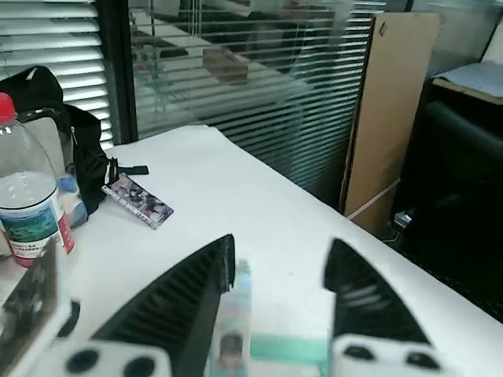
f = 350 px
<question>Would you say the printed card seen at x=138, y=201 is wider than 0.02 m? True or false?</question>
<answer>True</answer>
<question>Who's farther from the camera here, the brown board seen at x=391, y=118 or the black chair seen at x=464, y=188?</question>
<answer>The brown board</answer>
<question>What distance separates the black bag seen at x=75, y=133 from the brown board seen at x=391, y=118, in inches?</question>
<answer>38.0 in</answer>
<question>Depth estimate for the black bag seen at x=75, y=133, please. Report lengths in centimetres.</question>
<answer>44.8 cm</answer>
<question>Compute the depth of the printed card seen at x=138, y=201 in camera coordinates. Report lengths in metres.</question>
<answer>0.521 m</answer>
